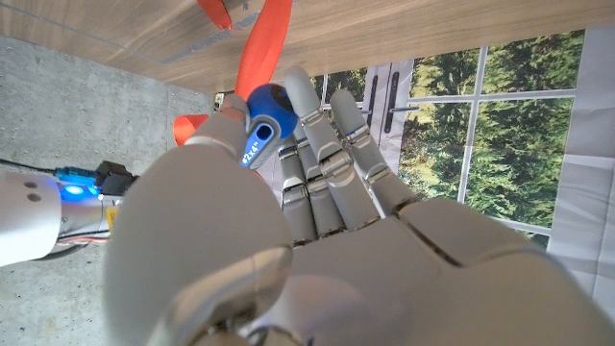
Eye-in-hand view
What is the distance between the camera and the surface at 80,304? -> 69.1 cm
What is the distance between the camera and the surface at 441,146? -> 41.9 cm
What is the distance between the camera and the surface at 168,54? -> 54.2 cm
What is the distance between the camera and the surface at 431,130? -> 43.0 cm
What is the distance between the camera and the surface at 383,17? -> 33.3 cm
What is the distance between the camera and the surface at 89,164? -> 67.1 cm
